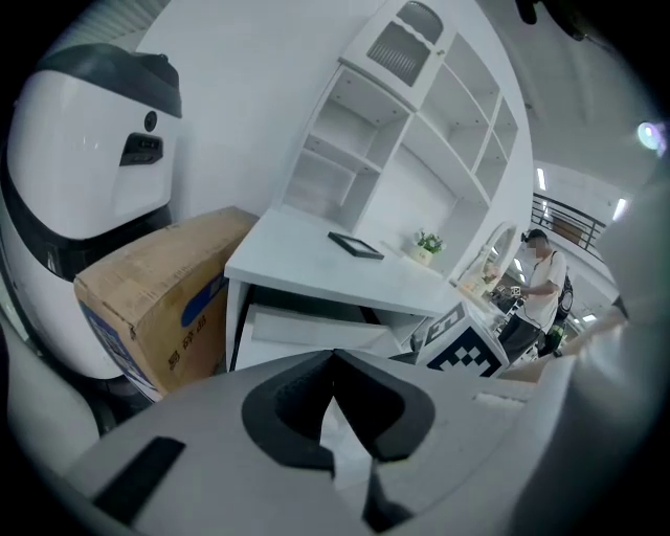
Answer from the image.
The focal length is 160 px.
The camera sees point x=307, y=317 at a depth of 296 mm.
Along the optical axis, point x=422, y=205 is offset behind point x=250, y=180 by 248 mm.
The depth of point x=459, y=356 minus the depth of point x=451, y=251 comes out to -751 mm.
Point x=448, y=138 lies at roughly 630 mm from the camera.
